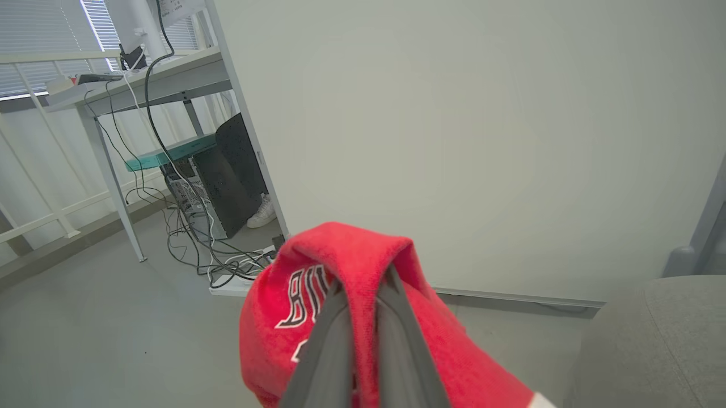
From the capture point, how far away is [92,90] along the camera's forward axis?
96.3 cm

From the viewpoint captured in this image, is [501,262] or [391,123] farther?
[501,262]

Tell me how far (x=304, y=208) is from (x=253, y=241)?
2.584 ft

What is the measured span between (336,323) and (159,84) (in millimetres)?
1140

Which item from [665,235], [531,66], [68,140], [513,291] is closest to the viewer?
[531,66]

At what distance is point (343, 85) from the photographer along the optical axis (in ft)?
1.977

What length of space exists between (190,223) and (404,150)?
52.29 inches

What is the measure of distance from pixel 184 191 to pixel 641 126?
5.492ft

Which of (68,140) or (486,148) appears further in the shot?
(68,140)

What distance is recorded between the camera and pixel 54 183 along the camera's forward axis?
194.6 centimetres

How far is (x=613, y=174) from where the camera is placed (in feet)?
1.712

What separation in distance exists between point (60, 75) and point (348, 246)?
300.2 cm

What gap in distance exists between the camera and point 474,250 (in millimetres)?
700

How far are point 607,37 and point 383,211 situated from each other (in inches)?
20.89

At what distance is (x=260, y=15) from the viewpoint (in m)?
0.583

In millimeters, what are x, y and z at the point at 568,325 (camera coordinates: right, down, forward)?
(530, 256, 707)

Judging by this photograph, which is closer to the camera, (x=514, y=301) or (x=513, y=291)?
(x=513, y=291)

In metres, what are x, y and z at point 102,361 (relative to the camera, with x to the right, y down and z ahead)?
(-0.851, 0.438, 0.868)

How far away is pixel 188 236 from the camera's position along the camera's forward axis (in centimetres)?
163.9

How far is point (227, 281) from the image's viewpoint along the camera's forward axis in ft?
3.651

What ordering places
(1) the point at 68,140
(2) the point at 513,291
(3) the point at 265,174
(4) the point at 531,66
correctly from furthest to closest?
(1) the point at 68,140
(3) the point at 265,174
(2) the point at 513,291
(4) the point at 531,66

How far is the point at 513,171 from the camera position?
1.900 ft

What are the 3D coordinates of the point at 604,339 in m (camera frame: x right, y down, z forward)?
(0.336, 0.157, 0.377)
